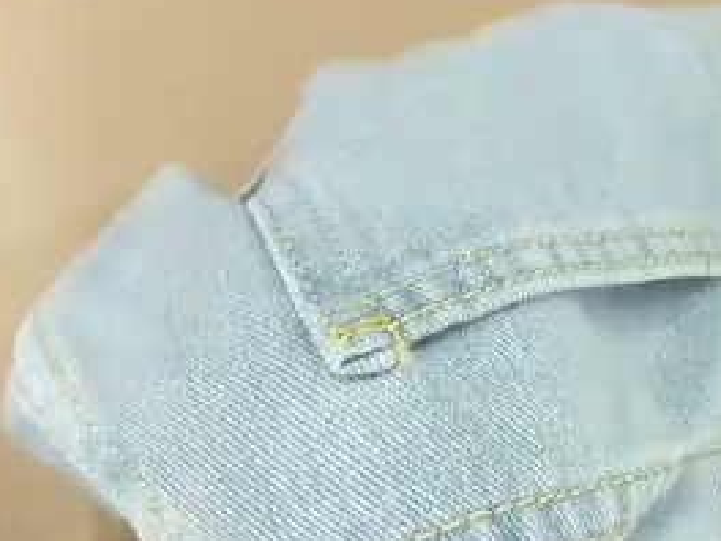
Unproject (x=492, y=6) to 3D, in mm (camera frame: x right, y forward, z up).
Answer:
(51, 378, 104)

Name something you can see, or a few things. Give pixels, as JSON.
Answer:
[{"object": "denim bottoms", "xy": [492, 331]}]

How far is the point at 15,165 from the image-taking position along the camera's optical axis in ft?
1.256

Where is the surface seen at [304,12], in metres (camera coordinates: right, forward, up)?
(-0.023, 0.381, 0.101)

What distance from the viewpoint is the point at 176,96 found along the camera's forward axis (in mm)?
381

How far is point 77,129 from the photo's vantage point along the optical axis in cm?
38.3

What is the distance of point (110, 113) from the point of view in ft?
1.255

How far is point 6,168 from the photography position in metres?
0.383

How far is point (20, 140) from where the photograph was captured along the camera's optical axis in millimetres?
383

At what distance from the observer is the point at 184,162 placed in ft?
1.246

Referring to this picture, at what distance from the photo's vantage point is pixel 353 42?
380 millimetres
